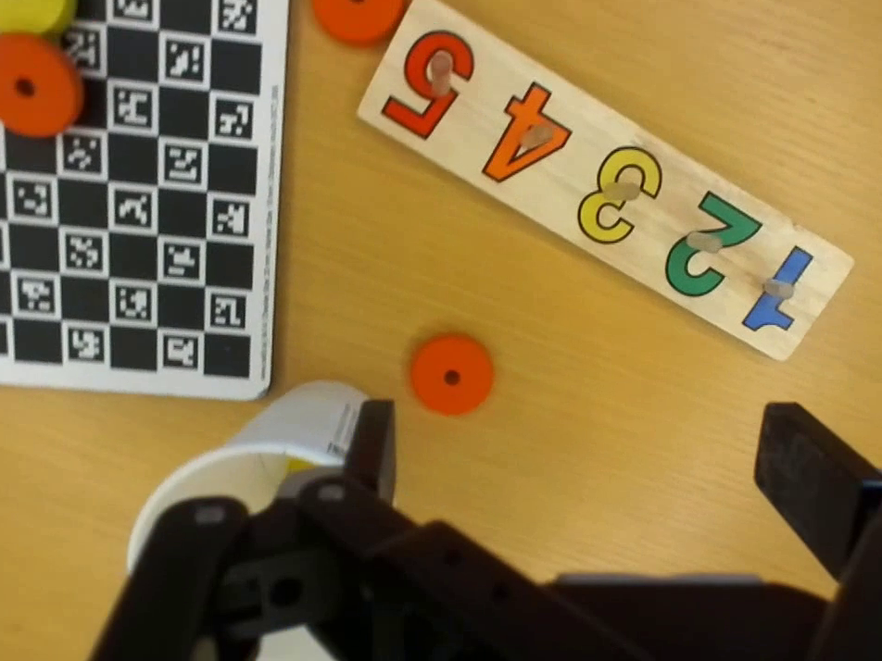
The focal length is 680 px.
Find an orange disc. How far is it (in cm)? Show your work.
Position in the image: (453, 395)
Edges: (407, 373), (495, 373)
Size in pixels = 495 - 407 = 88 px
Real size ~ 3.9 cm
Distance = focal length * real size / size in pixels = 680 * 3.9 / 88 = 30.1 cm
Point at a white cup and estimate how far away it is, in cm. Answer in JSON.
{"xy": [291, 421], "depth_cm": 23.9}
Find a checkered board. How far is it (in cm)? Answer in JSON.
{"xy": [133, 218], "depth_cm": 28.3}
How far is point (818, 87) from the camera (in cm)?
28.2
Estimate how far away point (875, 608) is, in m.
0.081
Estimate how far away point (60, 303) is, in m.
0.288
